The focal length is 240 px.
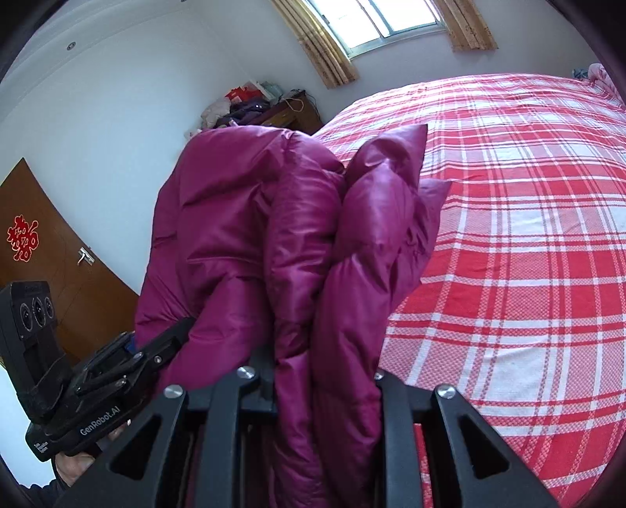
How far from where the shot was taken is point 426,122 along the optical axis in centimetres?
44.1

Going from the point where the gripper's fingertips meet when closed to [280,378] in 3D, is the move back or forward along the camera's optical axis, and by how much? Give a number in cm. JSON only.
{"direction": "back", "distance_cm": 4.6}

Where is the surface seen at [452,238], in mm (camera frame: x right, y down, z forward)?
(152, -30, 214)

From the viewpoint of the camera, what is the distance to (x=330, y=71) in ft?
5.267

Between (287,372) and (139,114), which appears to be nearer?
(287,372)

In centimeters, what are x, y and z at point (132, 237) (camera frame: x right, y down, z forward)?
(-146.6, -25.5, 165.3)

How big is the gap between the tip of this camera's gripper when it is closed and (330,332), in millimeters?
52

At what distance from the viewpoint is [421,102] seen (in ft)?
1.903

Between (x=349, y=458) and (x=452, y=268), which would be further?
(x=452, y=268)

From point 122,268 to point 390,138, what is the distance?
2.201 m

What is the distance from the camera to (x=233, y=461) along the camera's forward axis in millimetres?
42

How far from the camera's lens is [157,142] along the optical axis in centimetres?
162.9

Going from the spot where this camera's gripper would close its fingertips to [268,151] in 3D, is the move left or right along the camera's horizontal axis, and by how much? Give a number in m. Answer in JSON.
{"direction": "left", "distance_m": 0.024}

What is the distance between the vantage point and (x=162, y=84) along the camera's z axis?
4.849ft

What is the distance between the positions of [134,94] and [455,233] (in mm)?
2572

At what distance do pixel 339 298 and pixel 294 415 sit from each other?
0.152 feet

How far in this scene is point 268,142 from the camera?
0.455ft

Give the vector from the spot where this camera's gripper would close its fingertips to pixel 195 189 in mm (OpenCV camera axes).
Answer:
(-78, -91, 20)

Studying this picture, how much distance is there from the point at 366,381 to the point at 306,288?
0.140 ft

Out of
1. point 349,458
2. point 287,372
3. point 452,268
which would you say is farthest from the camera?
point 452,268

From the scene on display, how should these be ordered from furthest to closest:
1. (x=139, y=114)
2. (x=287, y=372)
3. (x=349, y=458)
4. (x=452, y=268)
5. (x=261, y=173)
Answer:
(x=139, y=114), (x=452, y=268), (x=261, y=173), (x=287, y=372), (x=349, y=458)

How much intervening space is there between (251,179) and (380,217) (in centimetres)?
9.0

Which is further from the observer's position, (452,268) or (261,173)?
(452,268)

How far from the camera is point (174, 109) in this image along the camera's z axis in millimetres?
1638

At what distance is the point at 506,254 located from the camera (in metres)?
0.165

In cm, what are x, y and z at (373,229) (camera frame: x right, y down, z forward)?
(2.5, -1.4, 8.5)
